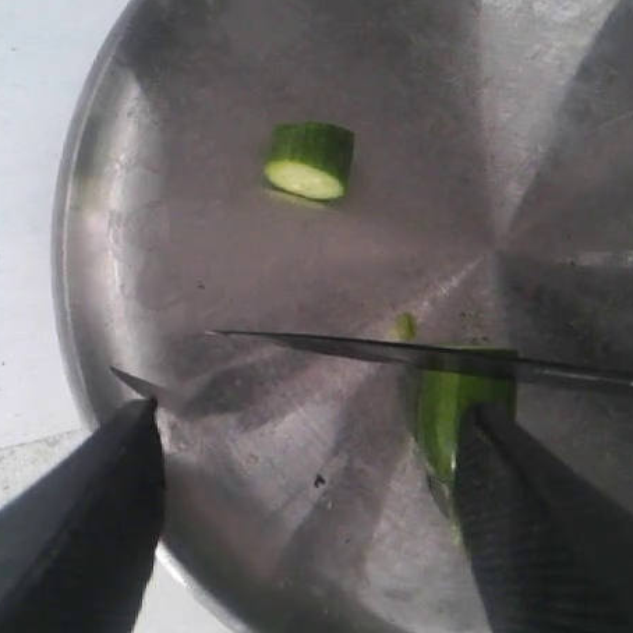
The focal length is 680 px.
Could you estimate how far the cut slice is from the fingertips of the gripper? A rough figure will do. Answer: Around 3 inches, I'd say.
